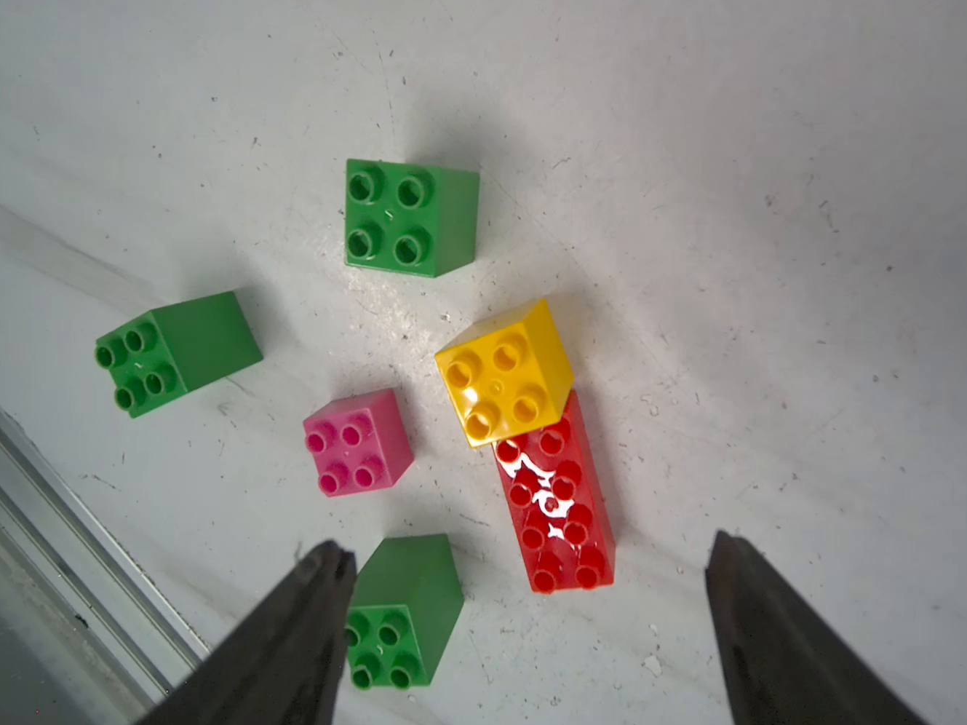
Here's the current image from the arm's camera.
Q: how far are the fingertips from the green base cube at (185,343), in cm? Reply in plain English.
The gap between the jaw tips and the green base cube at (185,343) is about 16.1cm.
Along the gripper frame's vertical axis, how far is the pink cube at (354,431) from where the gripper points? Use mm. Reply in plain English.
The up/down move of the end effector in its own frame that lines it up with the pink cube at (354,431) is 43mm down.
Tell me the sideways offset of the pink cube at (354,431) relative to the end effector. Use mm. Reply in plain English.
I need to move sideways to line up with the pink cube at (354,431), and the move is 69mm to the left.
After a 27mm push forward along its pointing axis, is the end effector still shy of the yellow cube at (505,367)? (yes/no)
yes
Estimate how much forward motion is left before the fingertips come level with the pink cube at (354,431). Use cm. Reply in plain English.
Along the tool axis, the pink cube at (354,431) sits beyond the tool tip by 8.4cm.
